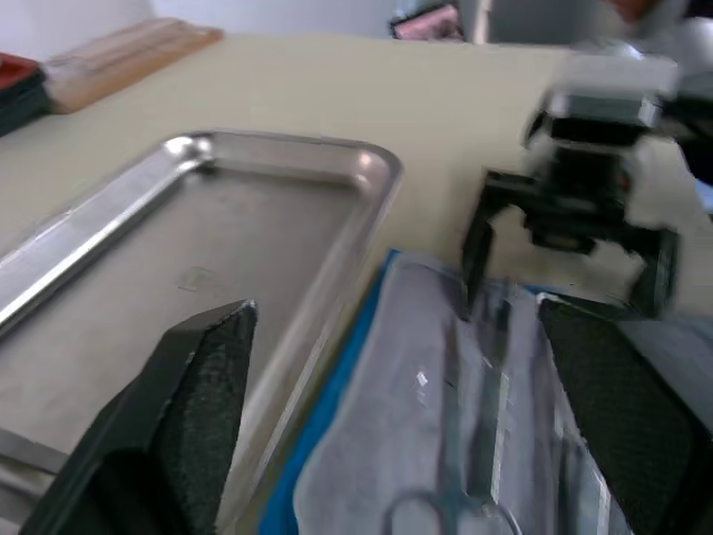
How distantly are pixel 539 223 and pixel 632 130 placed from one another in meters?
0.074

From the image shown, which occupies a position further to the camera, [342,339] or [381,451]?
[342,339]

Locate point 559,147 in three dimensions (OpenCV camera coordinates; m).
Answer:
(0.110, -0.065, 0.237)

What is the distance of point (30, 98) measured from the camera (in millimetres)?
463

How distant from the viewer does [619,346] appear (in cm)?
7.1

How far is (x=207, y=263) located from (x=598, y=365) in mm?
241

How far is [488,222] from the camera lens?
9.48 inches

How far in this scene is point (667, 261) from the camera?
20.8cm

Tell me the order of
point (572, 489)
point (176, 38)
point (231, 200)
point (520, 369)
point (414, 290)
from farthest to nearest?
point (176, 38) → point (231, 200) → point (414, 290) → point (520, 369) → point (572, 489)

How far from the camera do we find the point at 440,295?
23.7 centimetres

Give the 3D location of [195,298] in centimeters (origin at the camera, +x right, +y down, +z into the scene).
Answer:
(-9.3, 1.8, 25.2)

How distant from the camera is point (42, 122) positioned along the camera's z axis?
1.574 feet

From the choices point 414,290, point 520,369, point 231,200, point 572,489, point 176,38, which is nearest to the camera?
point 572,489

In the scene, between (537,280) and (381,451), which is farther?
(537,280)

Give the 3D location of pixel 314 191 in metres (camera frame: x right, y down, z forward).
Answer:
(-0.032, -0.057, 0.328)

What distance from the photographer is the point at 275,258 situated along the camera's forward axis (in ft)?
0.898

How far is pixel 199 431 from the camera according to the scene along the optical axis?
68 mm

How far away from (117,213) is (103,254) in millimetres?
36

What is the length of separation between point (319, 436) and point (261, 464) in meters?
0.025

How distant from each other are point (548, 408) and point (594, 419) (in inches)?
4.54

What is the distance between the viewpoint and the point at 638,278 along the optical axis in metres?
0.216

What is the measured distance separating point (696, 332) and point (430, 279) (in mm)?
136

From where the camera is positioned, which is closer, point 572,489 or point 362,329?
point 572,489
